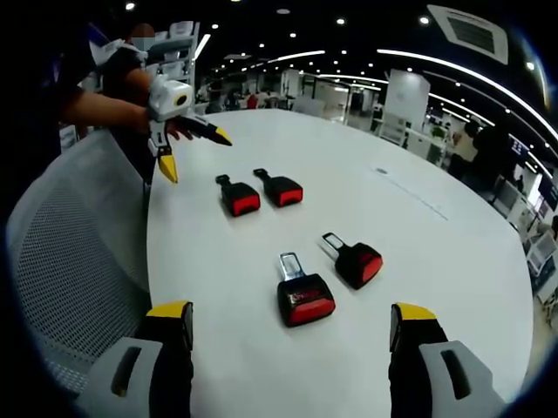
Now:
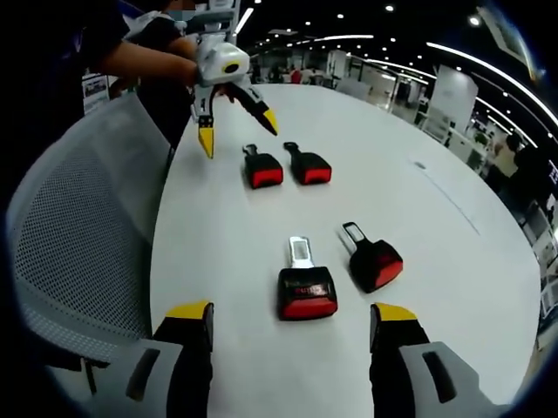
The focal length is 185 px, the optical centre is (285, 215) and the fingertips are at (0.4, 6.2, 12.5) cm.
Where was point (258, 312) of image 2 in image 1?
[264, 322]
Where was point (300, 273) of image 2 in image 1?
[297, 283]
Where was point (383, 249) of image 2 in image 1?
[362, 250]
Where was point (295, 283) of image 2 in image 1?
[295, 291]
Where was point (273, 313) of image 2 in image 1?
[278, 322]
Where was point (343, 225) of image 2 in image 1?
[322, 236]
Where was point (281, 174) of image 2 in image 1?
[258, 200]
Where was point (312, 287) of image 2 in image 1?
[311, 292]
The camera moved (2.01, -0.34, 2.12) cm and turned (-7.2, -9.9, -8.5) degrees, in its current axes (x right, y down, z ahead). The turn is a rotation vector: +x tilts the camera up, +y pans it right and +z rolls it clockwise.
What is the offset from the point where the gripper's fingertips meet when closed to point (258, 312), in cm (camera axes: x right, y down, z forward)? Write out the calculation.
Match in image 1: (264, 322)
Lens distortion: large, but it mostly cancels out here
Without the rotation = (264, 322) rotated by (7.2, 9.9, 8.5) degrees = (283, 290)
Shift in x = 283 − 258 = 25 px
Pixels from centre = 283 − 285 = -2 px
Depth = (focal length × move right − pixels from centre × move ahead) / shift = (185 × 2.01 − (-2) × 2.12) / 25 = (371.85 − (-4.24)) / 25 = 376.09 / 25 = 15.0 cm
Right of the camera ≈ -2.4 cm
Down from the camera ≈ 8.8 cm
From the fingertips = (right, down, depth) − fingertips = (-2.4, 8.8, 15.0) − (0.4, 6.2, 12.5) = (-2.8, 2.6, 2.5) cm
If I closed now, would that point be between the fingertips? no
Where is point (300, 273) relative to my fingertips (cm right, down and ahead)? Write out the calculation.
Match in image 1: (297, 283)
Lens distortion: small
Without the rotation = (297, 283) rotated by (7.2, 9.9, 8.5) degrees = (320, 262)
Shift in x = 320 − 300 = 20 px
Pixels from centre = 320 − 285 = 35 px
Depth = (focal length × move right − pixels from centre × move ahead) / shift = (185 × 2.01 − 35 × 2.12) / 20 = (371.85 − 74.2) / 20 = 297.65 / 20 = 14.9 cm
Right of the camera ≈ 1.3 cm
Down from the camera ≈ 4.9 cm
From the fingertips = (right, down, depth) − fingertips = (1.3, 4.9, 14.9) − (0.4, 6.2, 12.5) = (0.9, -1.3, 2.4) cm
If I closed now, would that point be between the fingertips? no
